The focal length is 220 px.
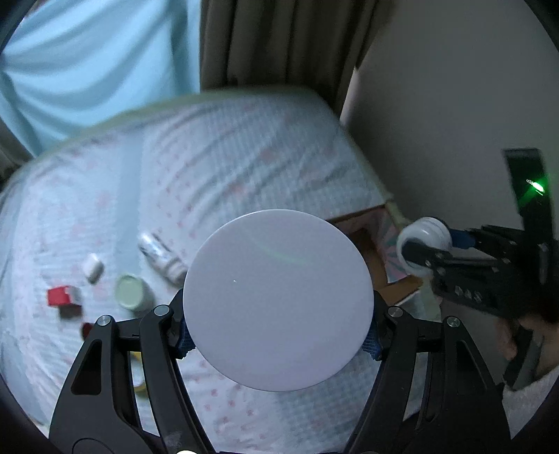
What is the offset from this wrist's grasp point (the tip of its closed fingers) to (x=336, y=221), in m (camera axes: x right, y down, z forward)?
(0.090, -0.025, 0.208)

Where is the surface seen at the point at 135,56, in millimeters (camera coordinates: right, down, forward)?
(-559, -611, 516)

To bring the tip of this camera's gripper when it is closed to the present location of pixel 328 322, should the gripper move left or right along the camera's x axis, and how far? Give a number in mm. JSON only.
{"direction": "right", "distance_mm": 17}

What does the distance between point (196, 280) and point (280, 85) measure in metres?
0.78

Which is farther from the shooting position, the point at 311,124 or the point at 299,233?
the point at 311,124

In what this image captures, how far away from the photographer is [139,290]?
299 millimetres

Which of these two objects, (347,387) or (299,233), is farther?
(347,387)

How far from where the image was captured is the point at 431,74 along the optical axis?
0.38m

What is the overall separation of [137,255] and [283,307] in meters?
0.41

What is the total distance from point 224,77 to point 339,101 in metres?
0.45

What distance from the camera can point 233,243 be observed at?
0.08 m

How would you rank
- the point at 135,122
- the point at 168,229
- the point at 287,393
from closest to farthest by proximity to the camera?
the point at 287,393 < the point at 168,229 < the point at 135,122

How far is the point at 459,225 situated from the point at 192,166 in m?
0.71

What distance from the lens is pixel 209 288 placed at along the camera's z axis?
71 millimetres

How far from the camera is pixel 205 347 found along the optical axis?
2.44 inches

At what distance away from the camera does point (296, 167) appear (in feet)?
1.62

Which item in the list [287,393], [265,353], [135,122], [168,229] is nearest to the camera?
[265,353]

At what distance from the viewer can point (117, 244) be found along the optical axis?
35.7 centimetres

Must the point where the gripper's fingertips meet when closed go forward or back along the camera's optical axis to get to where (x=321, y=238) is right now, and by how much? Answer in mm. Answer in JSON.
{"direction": "back", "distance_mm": 51}

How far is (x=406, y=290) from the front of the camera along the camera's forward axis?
0.992ft

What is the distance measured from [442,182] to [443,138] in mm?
123

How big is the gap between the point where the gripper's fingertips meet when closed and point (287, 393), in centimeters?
31.0

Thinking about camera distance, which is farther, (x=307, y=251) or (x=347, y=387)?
(x=347, y=387)

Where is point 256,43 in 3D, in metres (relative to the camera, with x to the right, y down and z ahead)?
(-0.077, -0.559, 0.539)

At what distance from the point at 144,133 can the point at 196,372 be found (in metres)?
0.59

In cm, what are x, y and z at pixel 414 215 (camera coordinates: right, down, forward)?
(43.6, 0.3, 60.7)

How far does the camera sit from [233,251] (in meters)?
0.08
